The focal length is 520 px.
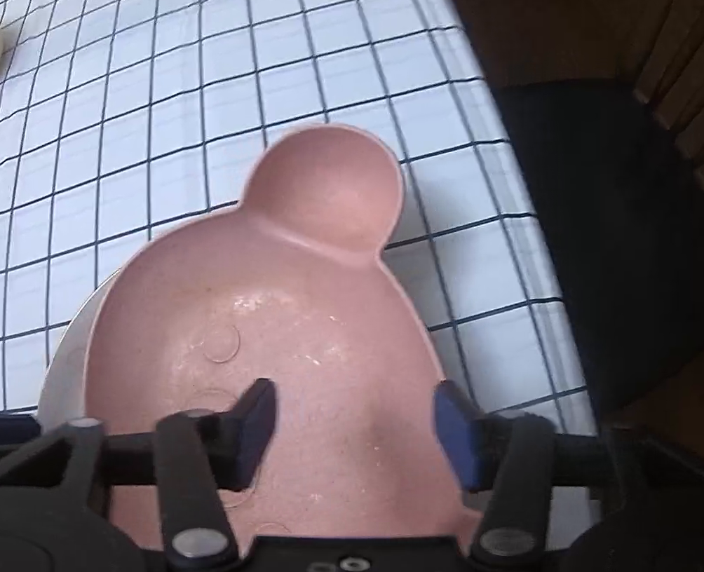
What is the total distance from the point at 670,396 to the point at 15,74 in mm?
1097

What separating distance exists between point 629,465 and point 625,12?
1.570m

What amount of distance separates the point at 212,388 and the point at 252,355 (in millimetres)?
25

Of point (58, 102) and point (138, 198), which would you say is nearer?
point (138, 198)

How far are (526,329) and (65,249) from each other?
27.4 centimetres

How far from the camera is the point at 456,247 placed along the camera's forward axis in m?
0.263

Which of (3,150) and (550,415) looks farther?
(3,150)

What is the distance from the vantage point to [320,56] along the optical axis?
1.038 ft

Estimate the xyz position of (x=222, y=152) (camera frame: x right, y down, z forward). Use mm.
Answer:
(-78, -80, 300)

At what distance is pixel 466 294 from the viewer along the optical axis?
255 millimetres

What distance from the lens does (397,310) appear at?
0.671 ft

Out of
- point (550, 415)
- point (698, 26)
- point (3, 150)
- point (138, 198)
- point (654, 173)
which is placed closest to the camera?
point (550, 415)

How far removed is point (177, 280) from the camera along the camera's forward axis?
23.4 centimetres

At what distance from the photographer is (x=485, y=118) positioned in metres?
0.285

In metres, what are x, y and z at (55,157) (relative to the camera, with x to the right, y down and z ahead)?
(-0.211, -0.090, 0.320)

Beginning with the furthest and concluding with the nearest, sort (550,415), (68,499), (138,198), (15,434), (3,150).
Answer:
(3,150) > (138,198) > (550,415) > (15,434) > (68,499)

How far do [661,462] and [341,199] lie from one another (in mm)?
176

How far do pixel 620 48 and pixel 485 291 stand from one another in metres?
1.283

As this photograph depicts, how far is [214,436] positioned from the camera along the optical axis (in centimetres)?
9.7

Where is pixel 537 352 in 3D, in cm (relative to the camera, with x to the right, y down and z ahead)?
(9.0, 3.2, 24.1)

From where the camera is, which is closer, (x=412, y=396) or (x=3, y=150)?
(x=412, y=396)

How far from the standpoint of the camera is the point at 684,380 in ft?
2.791

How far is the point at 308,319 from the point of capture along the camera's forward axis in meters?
0.232
